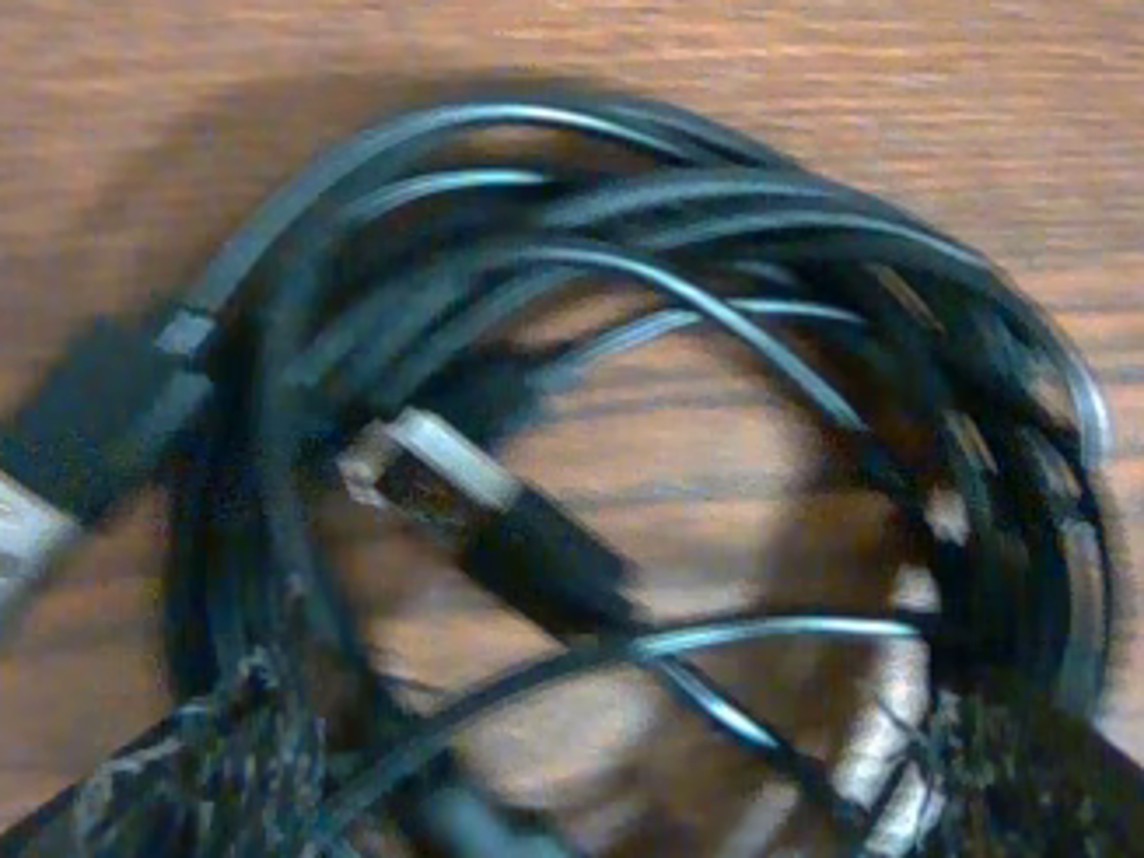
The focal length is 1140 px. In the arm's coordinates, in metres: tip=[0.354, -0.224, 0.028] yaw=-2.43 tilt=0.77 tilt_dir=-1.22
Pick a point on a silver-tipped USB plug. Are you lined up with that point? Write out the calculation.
Silver-tipped USB plug: at (8, 506)
Spot straight below the gripper: (565, 694)
Offset right in the image ~ -0.055 m
Offset up in the image ~ 0.017 m
Image right, in the arm's axes = (cos(yaw), sin(yaw)) = (cos(-2.43), sin(-2.43)) = (-0.757, -0.653)
Image up, in the arm's axes = (-sin(yaw), cos(yaw)) = (0.653, -0.757)
Move = offset right * image right + offset up * image up = -0.055 * (-0.757, -0.653) + 0.017 * (0.653, -0.757) = (0.053, 0.023) m
New position = tip + move = (0.354, -0.224) + (0.053, 0.023) = (0.407, -0.201) m
Distance to move = sqrt(0.053**2 + 0.023**2) = 0.058 m
Lined up (within 0.02 m)? 0.058 >= 0.02, so no
